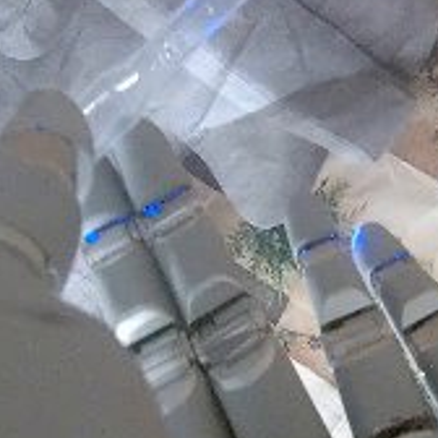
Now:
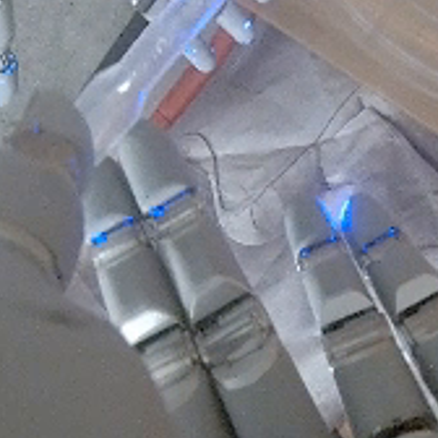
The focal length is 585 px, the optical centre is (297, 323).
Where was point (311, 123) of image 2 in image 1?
out of view
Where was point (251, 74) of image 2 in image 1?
out of view
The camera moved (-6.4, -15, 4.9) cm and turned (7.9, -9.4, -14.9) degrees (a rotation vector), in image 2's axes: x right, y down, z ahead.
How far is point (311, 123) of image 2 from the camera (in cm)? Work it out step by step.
In image 1: out of view, so can't triangulate
Depth by eye ≈ 68.7 cm
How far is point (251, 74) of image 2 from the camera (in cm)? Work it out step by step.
In image 1: out of view, so can't triangulate
Depth by eye ≈ 73.7 cm
